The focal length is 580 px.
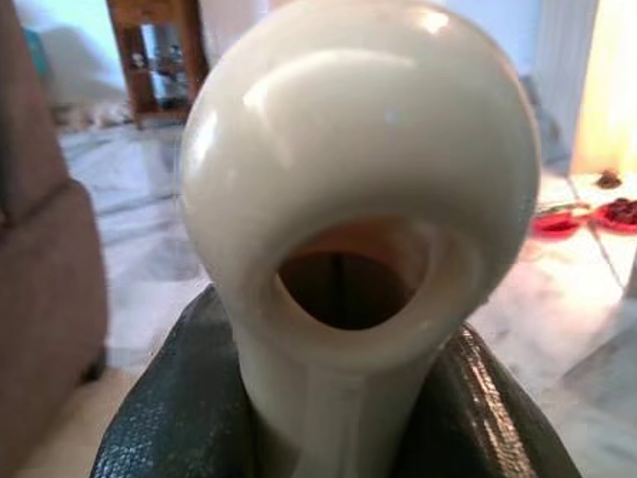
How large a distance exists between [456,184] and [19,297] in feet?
3.164

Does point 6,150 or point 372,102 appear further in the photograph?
point 6,150

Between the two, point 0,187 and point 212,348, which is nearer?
point 212,348

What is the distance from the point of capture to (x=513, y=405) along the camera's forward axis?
0.232 feet

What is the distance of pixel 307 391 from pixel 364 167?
2.4 centimetres

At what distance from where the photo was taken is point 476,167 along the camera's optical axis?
64 millimetres

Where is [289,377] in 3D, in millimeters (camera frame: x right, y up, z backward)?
(-3, -14, -60)

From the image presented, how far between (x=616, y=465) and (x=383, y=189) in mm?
1105

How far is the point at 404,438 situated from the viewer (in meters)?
0.073

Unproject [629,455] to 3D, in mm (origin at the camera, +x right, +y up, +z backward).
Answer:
(518, -364, -999)

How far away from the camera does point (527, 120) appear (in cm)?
7.0

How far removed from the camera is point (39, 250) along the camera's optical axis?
942 millimetres

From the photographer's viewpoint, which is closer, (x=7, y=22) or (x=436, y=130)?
(x=436, y=130)

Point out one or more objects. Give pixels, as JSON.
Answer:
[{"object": "wooden side table", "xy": [150, 22]}]

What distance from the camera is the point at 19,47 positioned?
925 mm

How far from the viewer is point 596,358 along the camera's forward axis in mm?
1228

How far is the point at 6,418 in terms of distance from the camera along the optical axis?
34.38 inches

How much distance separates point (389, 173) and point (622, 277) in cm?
157.1
